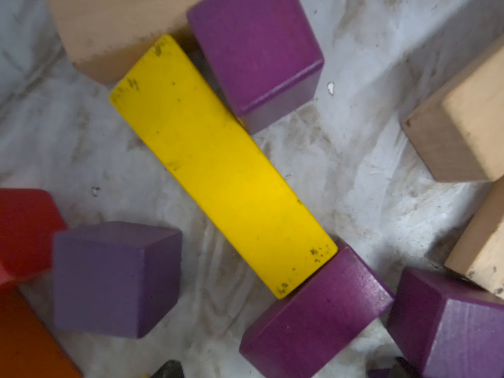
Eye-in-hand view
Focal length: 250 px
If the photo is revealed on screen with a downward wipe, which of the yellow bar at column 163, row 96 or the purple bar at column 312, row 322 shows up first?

the yellow bar

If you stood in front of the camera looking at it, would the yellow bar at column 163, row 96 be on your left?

no

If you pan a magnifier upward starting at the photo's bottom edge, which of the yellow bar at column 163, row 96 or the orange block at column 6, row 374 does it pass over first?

the orange block

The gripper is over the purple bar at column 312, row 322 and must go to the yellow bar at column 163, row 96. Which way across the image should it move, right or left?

left

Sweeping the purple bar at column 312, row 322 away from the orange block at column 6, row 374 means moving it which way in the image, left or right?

right

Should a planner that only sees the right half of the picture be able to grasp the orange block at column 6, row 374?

no

